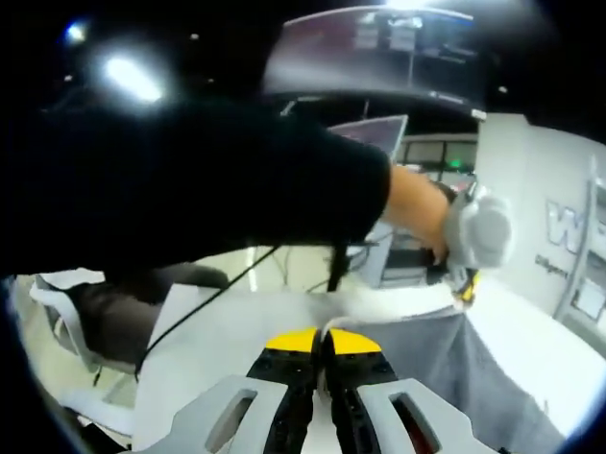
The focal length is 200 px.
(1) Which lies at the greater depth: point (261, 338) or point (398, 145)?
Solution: Point (398, 145) is further away.
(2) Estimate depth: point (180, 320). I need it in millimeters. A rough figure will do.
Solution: Roughly 221 mm from the viewpoint.
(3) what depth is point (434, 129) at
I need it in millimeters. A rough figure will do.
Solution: Estimated at 3074 mm.
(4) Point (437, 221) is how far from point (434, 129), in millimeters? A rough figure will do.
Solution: 4253 mm
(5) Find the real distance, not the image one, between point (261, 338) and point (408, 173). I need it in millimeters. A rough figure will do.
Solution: Straight line: 260 mm.
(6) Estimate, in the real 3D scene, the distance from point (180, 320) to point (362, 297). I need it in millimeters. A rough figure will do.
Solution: Close to 339 mm.
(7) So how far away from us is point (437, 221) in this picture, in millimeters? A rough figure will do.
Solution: The camera is 173 mm from point (437, 221).
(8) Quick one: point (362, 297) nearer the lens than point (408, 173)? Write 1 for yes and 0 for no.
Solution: 0
